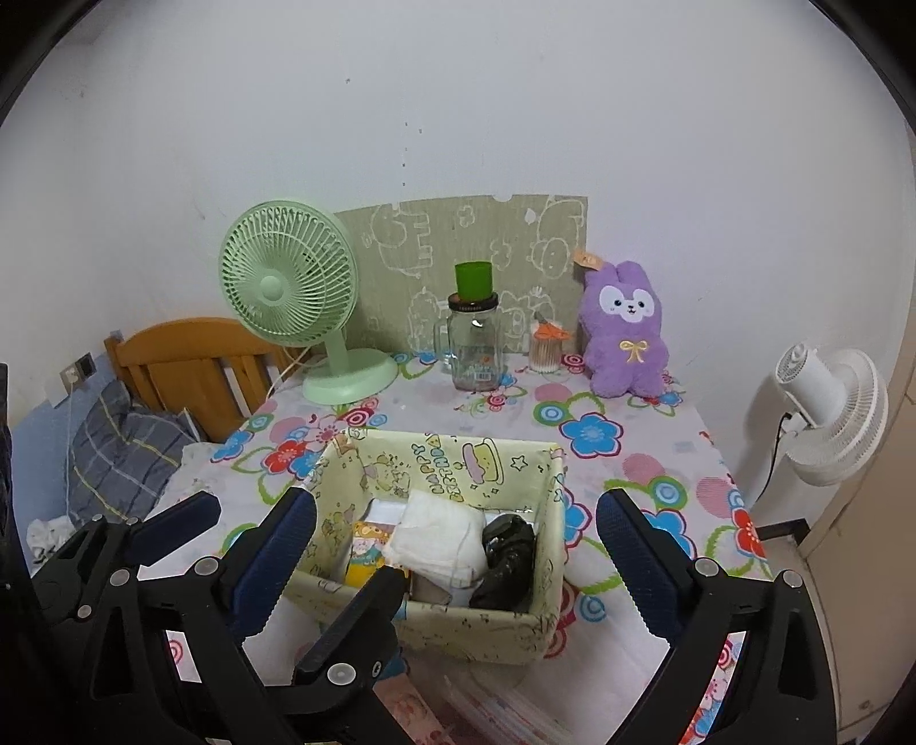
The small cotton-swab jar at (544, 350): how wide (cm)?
5.9 centimetres
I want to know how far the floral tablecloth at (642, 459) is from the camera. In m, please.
0.375 metres
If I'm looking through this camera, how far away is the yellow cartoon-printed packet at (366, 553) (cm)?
24.5 centimetres
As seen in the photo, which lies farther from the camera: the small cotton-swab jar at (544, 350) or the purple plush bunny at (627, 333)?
the small cotton-swab jar
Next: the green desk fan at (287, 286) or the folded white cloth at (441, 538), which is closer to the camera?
the folded white cloth
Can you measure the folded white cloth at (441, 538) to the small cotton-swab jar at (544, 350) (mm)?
376 millimetres
